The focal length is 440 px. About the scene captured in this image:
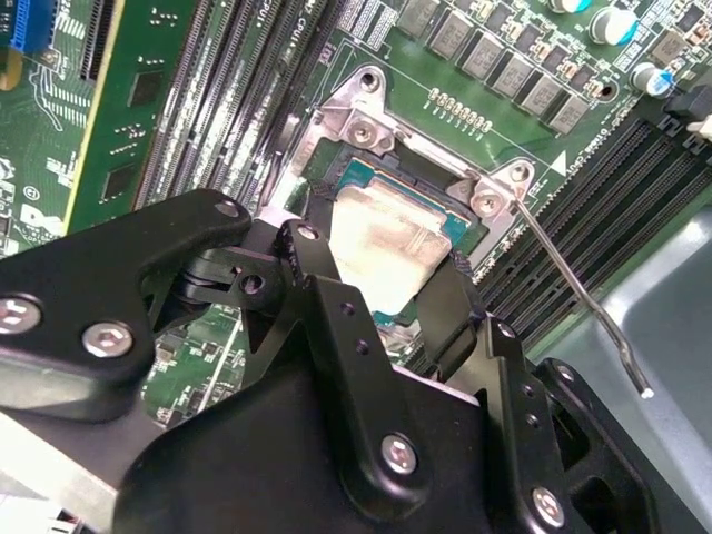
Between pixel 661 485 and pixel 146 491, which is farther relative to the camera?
pixel 661 485

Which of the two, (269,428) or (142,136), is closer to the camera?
(269,428)

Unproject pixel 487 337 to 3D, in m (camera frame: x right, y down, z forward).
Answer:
(0.034, 0.019, 0.113)

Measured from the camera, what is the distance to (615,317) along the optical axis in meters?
0.165

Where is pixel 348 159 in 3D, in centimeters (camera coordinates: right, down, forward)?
(-0.2, -3.2, 13.5)

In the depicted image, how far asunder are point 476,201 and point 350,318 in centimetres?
7.5

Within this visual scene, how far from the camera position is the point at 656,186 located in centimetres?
14.1

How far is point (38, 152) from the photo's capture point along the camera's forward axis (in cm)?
14.1

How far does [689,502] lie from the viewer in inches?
4.68

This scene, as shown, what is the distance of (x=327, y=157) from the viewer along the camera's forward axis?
138mm

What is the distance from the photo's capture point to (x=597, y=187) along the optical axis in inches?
5.65

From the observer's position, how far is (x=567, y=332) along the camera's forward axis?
0.178m

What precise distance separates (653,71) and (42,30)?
0.545 feet

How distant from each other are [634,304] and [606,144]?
0.207 feet

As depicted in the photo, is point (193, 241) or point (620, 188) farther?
point (620, 188)

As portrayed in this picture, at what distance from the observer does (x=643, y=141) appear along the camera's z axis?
0.134 meters

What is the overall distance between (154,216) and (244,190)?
0.194 feet

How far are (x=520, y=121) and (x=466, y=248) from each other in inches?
1.78

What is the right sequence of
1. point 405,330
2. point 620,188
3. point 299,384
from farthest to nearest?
point 405,330, point 620,188, point 299,384

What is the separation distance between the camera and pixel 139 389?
63 mm

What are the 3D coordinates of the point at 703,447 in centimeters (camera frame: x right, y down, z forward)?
(9.8, 5.1, 12.2)

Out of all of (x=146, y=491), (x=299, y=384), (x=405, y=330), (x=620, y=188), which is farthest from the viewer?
(x=405, y=330)
